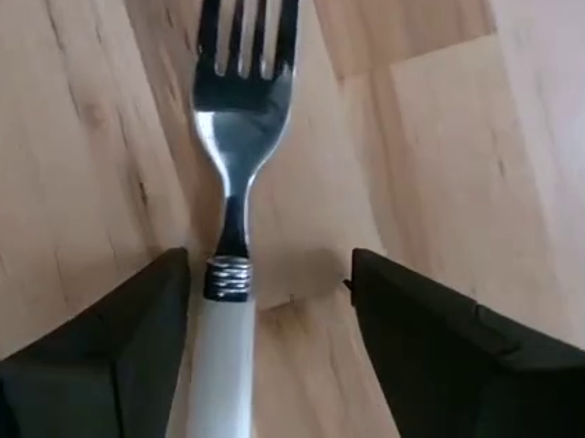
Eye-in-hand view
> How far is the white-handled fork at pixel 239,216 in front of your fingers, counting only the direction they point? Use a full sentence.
In the gripper's forward direction, the gap from the tips to the white-handled fork at pixel 239,216 measures 0.5 cm.
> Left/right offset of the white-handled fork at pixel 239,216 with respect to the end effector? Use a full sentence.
The off-center distance of the white-handled fork at pixel 239,216 from the gripper centerline is 0.9 cm to the left.
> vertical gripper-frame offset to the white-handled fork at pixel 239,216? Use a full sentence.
The up/down offset of the white-handled fork at pixel 239,216 from the tool axis, in the gripper's own frame, is 1.0 cm up.
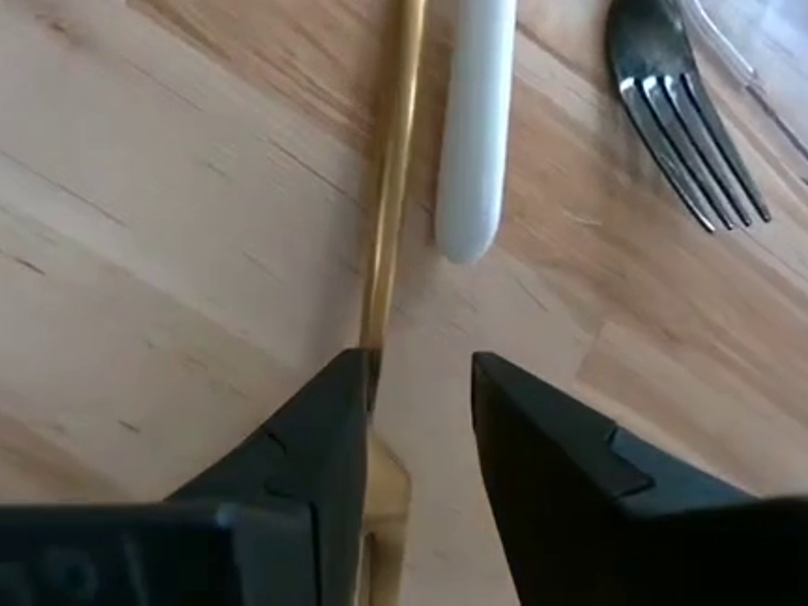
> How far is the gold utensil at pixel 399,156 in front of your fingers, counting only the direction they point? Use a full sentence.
In the gripper's forward direction, the gap from the tips to the gold utensil at pixel 399,156 measures 2.8 cm.
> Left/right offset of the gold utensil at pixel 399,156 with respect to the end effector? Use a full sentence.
The off-center distance of the gold utensil at pixel 399,156 from the gripper centerline is 0.5 cm to the left.
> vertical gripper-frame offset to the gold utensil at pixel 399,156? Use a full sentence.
The up/down offset of the gold utensil at pixel 399,156 from the tool axis, in the gripper's own frame, is 3.4 cm up.
